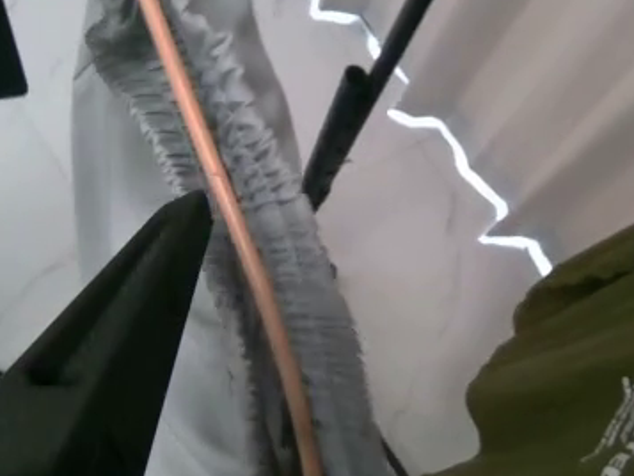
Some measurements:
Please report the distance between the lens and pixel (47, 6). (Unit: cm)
150.2 cm
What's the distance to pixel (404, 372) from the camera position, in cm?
125.8 cm
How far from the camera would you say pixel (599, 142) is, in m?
1.147 m
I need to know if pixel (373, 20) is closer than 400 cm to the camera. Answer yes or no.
Yes
